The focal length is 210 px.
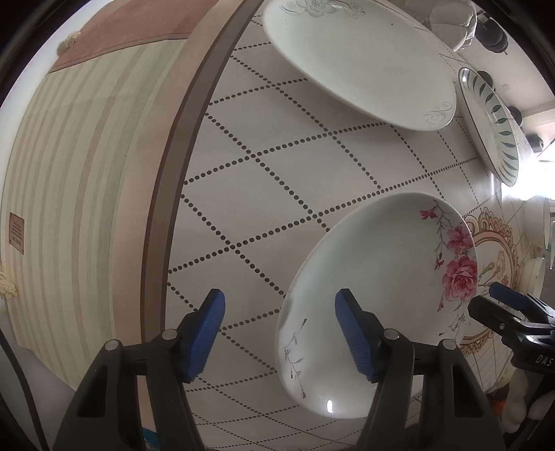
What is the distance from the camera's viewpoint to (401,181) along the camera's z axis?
15.5 centimetres

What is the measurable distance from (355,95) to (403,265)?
148 mm

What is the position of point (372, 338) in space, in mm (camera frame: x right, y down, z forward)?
(35, 39, 68)

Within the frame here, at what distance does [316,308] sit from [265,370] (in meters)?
0.071

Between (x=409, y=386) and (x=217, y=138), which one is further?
(x=217, y=138)

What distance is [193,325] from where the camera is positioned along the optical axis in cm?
7.7

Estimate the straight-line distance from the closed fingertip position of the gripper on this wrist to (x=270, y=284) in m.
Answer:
0.019

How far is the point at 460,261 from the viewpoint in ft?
0.488

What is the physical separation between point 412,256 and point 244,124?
0.175 metres

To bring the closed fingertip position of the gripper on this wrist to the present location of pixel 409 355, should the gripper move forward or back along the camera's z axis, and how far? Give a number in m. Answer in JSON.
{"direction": "back", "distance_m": 0.077}

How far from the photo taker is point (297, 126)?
0.144 metres

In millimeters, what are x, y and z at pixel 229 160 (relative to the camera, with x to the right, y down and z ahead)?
(-35, -53, 141)

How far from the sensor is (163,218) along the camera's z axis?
0.454ft

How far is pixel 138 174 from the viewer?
13.4 centimetres

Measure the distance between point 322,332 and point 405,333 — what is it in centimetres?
9.2

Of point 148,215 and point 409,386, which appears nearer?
point 409,386

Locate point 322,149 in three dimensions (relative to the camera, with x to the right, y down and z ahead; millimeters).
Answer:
(33, -64, 147)

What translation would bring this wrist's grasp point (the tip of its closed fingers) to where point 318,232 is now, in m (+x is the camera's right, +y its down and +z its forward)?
(0.029, -0.037, 0.019)

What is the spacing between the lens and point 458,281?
15.4 cm

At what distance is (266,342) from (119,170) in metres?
0.183

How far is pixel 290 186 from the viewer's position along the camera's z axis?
0.479 ft

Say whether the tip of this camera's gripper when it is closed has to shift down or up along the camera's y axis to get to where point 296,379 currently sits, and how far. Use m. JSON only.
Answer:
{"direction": "down", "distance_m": 0.075}

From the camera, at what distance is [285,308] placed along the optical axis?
0.419 feet

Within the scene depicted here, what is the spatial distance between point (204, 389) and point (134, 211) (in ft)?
0.543
